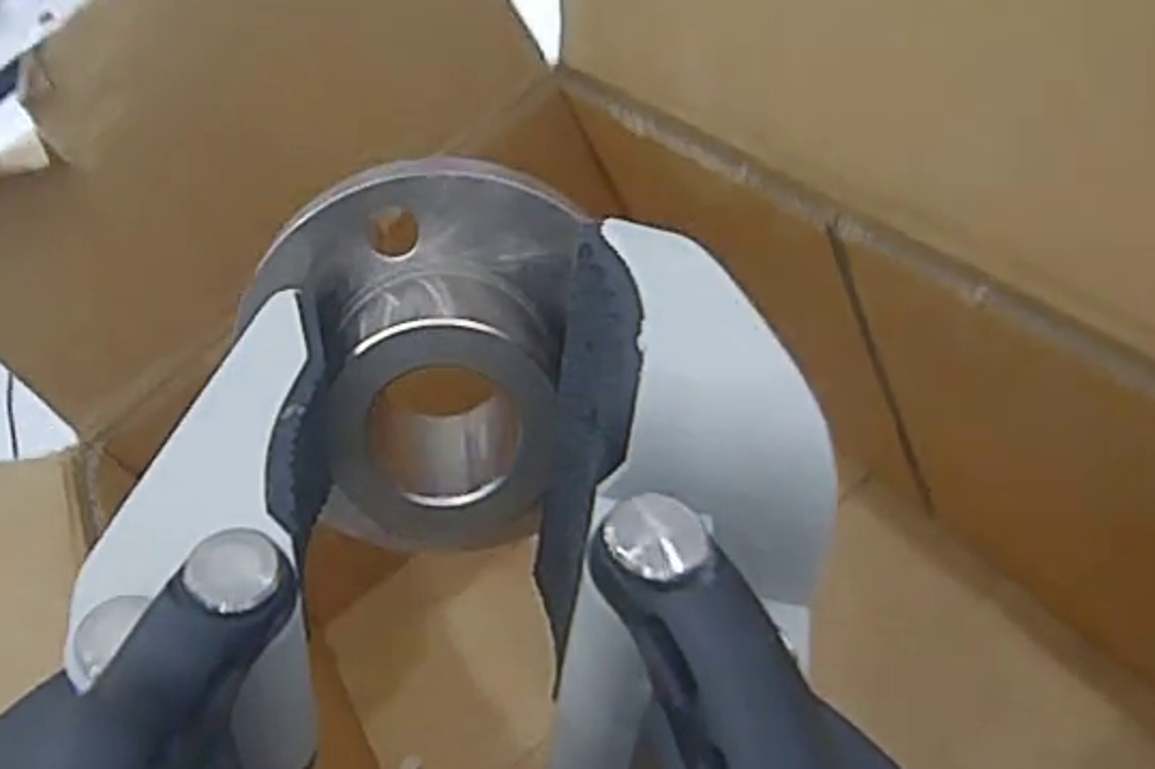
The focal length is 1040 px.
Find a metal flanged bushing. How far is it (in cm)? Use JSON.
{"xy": [433, 273], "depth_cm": 13.1}
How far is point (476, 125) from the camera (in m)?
0.386
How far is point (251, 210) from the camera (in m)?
0.372
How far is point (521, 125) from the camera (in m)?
0.385
